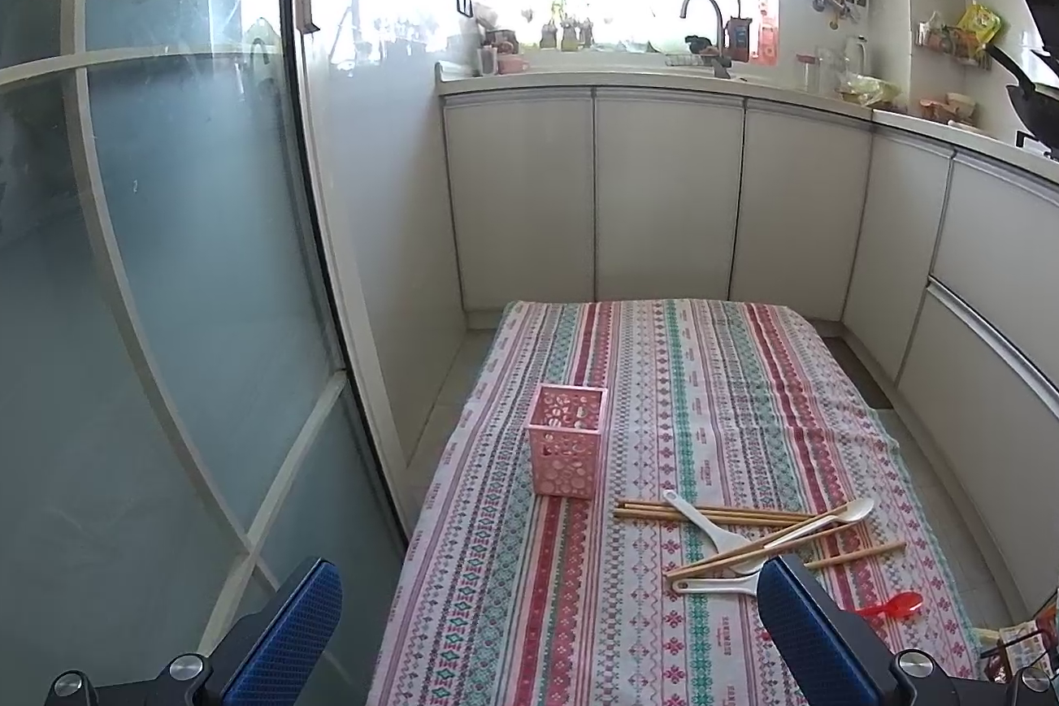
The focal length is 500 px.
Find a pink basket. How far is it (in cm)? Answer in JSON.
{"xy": [555, 466], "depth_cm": 52.3}
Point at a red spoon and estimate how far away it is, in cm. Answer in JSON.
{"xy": [903, 605], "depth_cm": 39.2}
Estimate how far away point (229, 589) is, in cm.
29.8
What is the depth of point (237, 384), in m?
0.341
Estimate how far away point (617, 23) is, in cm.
139.1
